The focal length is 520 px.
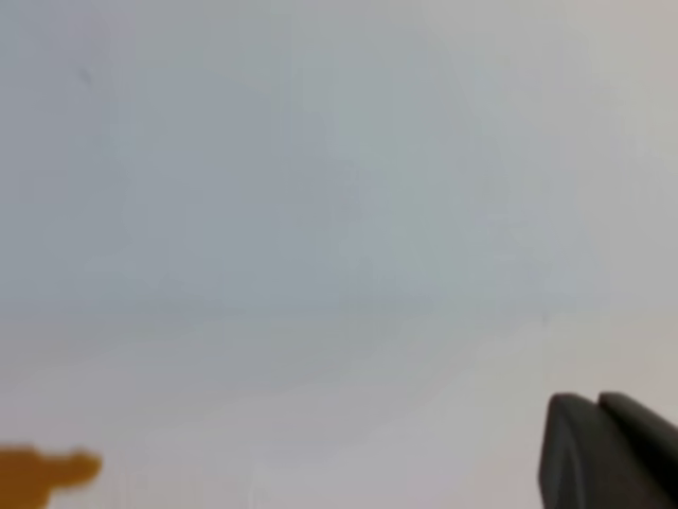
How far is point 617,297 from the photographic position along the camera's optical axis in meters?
0.426

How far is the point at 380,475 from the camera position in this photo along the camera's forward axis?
26.0 cm

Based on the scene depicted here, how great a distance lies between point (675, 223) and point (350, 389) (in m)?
0.315

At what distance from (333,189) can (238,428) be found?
0.185m

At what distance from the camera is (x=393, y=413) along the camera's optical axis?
11.42 inches

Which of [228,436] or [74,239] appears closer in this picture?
[228,436]

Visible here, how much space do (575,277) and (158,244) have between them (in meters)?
0.326

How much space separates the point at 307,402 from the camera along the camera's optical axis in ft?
0.961

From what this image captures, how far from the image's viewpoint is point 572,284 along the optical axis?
1.379 ft

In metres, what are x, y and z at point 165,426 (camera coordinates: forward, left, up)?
(0.276, 0.090, -0.095)

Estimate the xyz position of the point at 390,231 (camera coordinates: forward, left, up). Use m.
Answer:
(0.407, -0.041, 0.011)

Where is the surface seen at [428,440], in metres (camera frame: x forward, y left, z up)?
(0.277, -0.048, -0.103)

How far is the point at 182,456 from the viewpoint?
0.264m

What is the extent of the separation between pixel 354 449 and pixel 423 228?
0.192 meters

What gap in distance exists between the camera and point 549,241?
1.380ft

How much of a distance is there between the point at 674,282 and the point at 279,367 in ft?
1.087

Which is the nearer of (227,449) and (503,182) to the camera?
(227,449)

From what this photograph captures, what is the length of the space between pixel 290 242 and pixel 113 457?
0.627ft

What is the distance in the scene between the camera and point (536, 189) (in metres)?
0.405

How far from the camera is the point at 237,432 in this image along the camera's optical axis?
276 mm

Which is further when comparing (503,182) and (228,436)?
(503,182)
